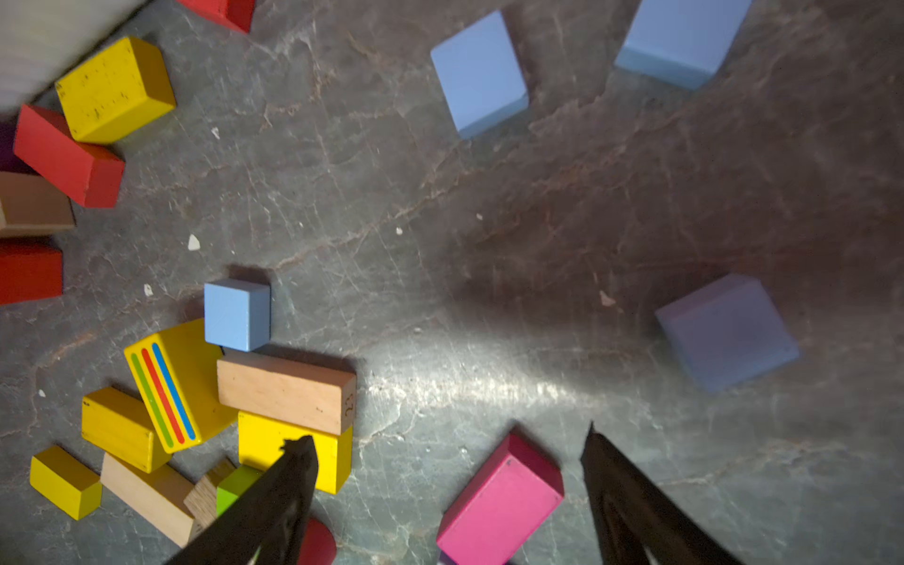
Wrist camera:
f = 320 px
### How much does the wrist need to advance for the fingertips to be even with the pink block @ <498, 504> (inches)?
0.8 in

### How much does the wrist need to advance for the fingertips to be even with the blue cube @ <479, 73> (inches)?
3.0 in

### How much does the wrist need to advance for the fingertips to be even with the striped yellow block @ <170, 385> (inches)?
2.2 in

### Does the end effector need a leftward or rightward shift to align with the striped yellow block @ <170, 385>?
left

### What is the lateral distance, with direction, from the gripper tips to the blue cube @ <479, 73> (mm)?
right by 11 mm

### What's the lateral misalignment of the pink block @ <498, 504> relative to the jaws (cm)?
right by 2.2 cm

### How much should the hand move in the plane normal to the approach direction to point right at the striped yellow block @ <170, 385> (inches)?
left by 5.5 in and down by 1.1 in

